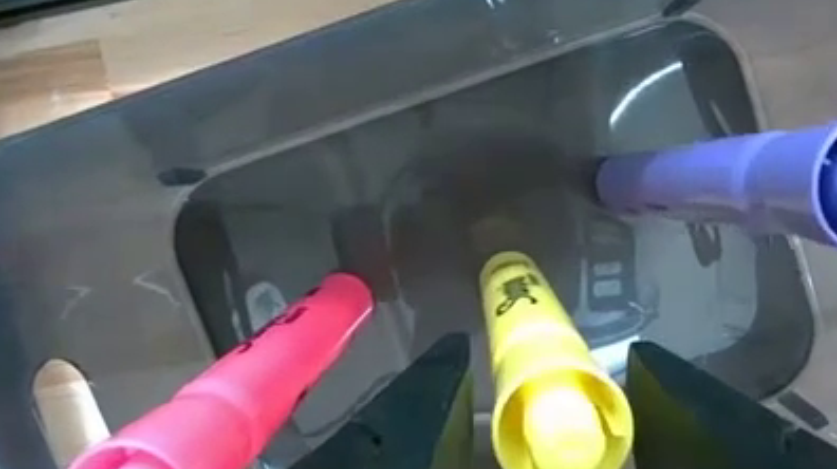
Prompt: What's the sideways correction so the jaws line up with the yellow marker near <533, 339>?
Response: 5 millimeters left

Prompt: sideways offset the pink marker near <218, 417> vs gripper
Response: 51 millimeters left

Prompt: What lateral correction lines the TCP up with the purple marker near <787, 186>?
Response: 29 millimeters right

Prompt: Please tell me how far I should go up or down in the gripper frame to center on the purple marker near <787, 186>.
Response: 32 millimeters up

